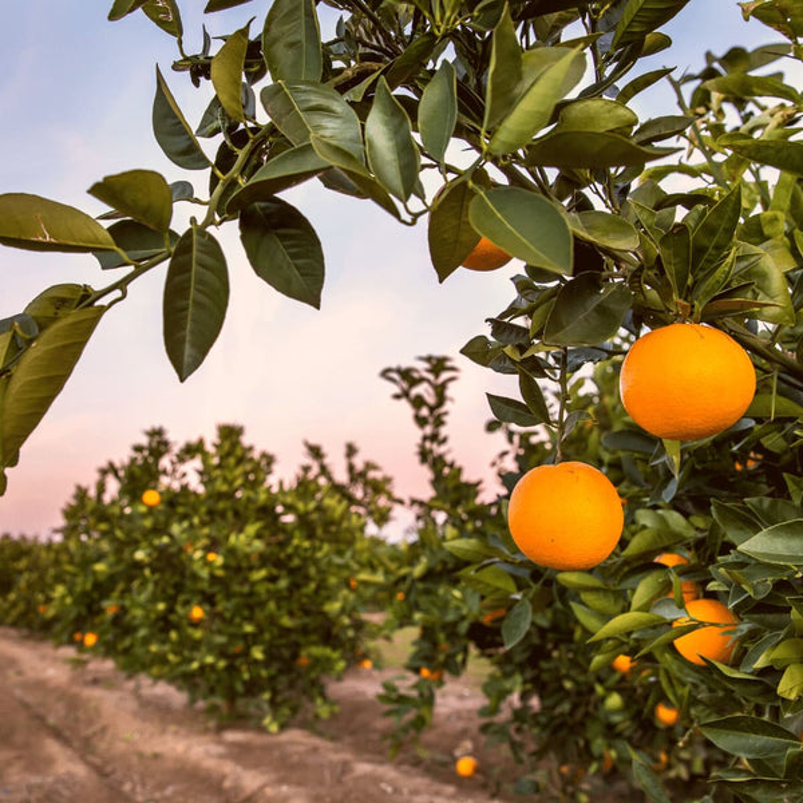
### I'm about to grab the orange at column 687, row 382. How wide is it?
Roughly 8.3cm.

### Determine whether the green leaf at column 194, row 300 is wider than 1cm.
Yes.

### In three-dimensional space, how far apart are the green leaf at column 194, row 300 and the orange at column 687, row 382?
Roughly 29.4cm.

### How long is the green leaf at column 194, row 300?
Roughly 8.0cm.

